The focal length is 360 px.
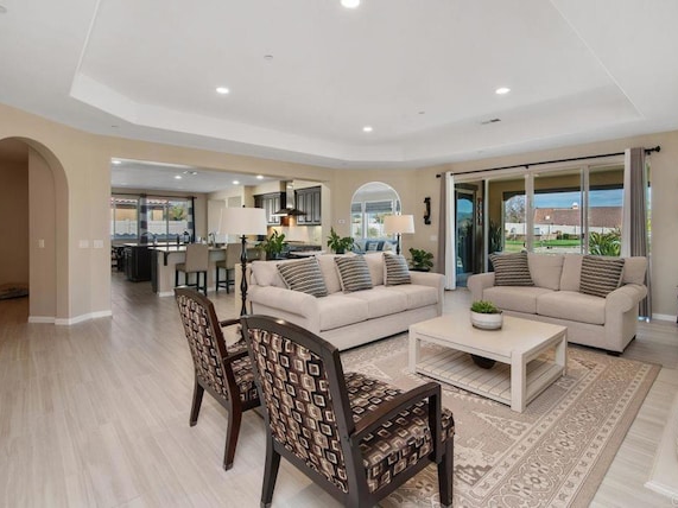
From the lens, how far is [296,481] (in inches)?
74.0

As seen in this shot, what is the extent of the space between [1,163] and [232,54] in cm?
697

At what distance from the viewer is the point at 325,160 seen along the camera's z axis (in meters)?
7.16

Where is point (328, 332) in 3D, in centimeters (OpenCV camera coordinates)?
(-10, 78, 358)

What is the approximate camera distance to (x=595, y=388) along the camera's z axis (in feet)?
9.30

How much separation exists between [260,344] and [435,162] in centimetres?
671

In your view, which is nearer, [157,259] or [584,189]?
[584,189]

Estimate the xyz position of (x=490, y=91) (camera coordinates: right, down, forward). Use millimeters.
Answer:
(1823, -1940, 4302)

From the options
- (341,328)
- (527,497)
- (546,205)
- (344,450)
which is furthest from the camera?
(546,205)

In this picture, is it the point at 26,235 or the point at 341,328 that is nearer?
the point at 341,328

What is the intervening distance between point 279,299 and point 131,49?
269 cm

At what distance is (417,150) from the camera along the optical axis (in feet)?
23.3

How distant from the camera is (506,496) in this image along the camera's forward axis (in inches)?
67.8

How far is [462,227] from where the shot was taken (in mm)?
7805

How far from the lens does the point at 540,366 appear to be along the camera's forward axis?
310 centimetres

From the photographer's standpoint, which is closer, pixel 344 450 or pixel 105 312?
pixel 344 450

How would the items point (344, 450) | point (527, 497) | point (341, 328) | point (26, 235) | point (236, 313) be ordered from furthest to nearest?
point (26, 235), point (236, 313), point (341, 328), point (527, 497), point (344, 450)

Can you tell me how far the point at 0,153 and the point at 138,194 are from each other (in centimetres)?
539

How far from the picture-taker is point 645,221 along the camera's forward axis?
505 cm

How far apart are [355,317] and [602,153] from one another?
4.78 meters

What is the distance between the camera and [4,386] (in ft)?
9.89

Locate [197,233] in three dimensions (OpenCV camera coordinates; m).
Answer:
(-5.03, -0.74, 13.13)

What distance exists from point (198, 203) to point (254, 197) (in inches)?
118
